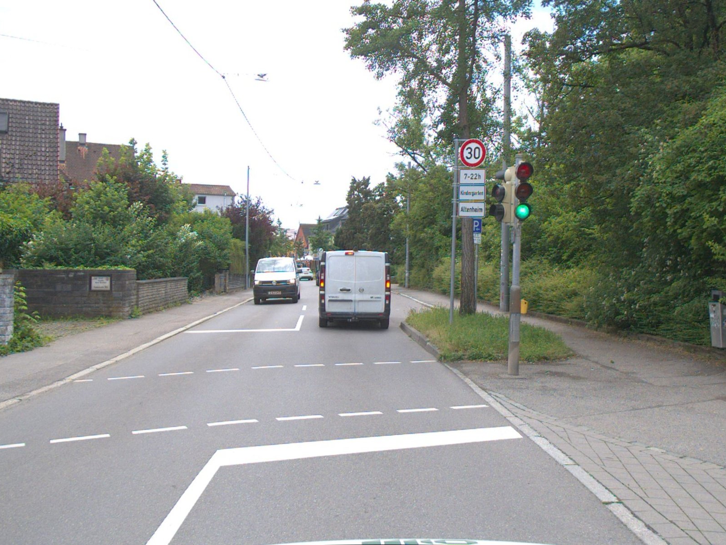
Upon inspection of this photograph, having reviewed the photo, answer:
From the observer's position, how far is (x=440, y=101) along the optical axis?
18.3 m

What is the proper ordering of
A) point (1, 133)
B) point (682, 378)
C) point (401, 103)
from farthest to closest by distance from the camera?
1. point (1, 133)
2. point (401, 103)
3. point (682, 378)

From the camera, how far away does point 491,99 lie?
681 inches

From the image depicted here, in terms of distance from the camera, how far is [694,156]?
37.4 feet

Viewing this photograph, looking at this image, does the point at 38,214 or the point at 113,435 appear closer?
the point at 113,435

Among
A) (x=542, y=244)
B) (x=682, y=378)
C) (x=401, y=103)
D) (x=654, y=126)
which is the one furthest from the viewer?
(x=542, y=244)

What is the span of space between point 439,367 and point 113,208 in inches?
609

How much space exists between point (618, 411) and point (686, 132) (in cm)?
745

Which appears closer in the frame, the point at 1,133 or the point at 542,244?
the point at 542,244

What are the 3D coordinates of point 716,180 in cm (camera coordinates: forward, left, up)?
(1139, -557, 138)

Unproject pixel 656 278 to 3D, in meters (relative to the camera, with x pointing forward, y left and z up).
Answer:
(14.73, -5.96, -0.12)

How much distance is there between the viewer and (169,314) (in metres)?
23.2

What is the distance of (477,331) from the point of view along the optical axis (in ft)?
44.4

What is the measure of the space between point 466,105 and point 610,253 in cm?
482

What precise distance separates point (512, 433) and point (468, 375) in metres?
4.01

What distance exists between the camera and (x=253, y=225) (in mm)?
56299

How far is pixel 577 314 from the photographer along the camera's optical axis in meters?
19.5

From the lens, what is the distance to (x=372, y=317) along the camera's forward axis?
1817 centimetres

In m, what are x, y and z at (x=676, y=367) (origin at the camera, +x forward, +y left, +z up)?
(11.66, -5.03, -1.46)

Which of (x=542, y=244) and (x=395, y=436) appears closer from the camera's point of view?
(x=395, y=436)

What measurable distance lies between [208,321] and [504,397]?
563 inches

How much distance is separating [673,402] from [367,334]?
375 inches

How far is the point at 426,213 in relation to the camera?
45.4m
